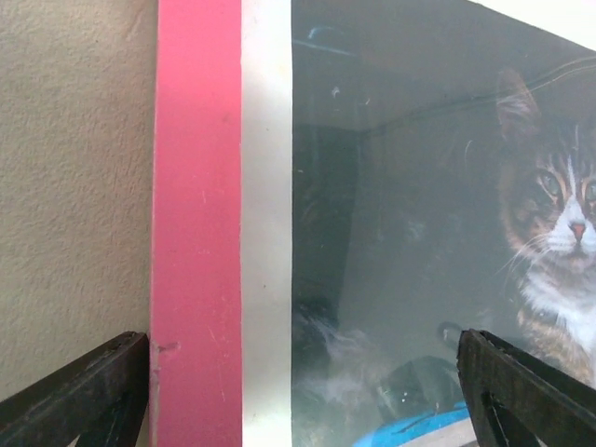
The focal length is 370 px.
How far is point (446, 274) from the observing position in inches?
5.67

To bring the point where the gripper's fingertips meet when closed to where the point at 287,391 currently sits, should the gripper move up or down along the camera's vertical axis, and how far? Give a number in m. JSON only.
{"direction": "down", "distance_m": 0.018}

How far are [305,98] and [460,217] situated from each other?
0.080 metres

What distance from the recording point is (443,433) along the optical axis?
137mm

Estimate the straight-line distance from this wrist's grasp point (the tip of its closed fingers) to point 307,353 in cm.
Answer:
2.3

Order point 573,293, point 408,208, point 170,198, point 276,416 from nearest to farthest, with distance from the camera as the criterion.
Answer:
point 170,198 → point 276,416 → point 408,208 → point 573,293

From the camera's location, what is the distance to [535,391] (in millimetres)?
65

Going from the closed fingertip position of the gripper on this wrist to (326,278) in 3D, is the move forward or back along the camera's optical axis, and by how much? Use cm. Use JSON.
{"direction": "forward", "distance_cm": 2.7}

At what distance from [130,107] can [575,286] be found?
0.209m

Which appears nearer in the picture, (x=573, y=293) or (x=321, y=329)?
(x=321, y=329)

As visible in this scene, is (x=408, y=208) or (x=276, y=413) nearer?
(x=276, y=413)

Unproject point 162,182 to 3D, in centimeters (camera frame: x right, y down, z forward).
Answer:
(-3.1, -0.9, 8.1)

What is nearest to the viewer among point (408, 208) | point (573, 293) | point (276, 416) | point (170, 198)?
point (170, 198)

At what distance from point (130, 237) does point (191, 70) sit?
0.154 feet

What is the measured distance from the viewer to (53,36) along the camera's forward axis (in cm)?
9.5

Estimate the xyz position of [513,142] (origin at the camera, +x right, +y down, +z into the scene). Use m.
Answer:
(0.099, -0.038, 0.167)

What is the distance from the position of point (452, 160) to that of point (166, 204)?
4.64 inches

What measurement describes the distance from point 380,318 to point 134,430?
0.083 m

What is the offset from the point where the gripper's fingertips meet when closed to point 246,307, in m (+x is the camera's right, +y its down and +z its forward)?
(-0.017, -0.009, 0.014)

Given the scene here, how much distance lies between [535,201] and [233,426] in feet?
0.537

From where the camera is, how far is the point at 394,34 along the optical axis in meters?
0.142

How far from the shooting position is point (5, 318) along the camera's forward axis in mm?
86

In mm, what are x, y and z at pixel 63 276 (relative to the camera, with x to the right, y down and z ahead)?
(-60, 13, 92)

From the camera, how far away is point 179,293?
81 millimetres

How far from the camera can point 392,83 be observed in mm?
140

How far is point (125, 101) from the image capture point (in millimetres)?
101

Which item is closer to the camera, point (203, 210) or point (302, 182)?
point (203, 210)
